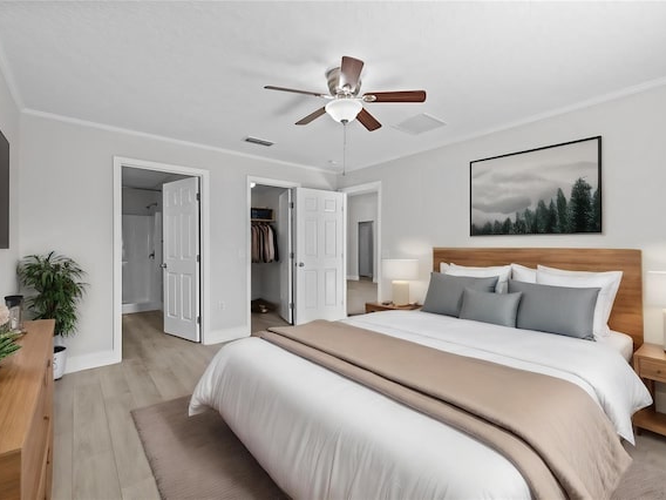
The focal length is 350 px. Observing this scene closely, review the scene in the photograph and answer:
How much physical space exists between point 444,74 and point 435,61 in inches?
8.3

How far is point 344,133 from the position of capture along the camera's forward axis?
12.4 feet

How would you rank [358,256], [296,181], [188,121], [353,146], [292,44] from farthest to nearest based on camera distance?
[358,256], [296,181], [353,146], [188,121], [292,44]

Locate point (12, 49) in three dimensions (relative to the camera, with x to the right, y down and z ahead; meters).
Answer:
(-2.01, -1.26, 2.25)

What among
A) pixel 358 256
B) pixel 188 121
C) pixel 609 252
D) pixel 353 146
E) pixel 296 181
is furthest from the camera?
pixel 358 256

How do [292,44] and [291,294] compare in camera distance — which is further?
[291,294]

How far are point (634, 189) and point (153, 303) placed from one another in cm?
715

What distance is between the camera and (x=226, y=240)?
15.1 ft

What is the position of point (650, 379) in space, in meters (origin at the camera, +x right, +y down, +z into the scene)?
(2.22, 0.91, 2.36)

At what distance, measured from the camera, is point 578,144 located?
2.93 meters

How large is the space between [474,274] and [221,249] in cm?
310

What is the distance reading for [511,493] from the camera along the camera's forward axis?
102 cm

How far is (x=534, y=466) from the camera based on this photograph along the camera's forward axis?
3.55ft

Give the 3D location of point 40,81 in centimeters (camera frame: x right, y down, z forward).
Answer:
(-220, -127, 269)

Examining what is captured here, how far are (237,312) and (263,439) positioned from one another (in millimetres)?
3128

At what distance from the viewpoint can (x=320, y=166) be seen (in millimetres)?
5320

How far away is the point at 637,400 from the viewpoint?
6.60 feet

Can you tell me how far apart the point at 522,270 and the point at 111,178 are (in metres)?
4.18

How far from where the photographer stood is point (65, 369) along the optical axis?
3.44 metres

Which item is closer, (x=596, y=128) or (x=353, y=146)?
(x=596, y=128)

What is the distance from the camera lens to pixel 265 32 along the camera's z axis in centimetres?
202

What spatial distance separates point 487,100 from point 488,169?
34.6 inches
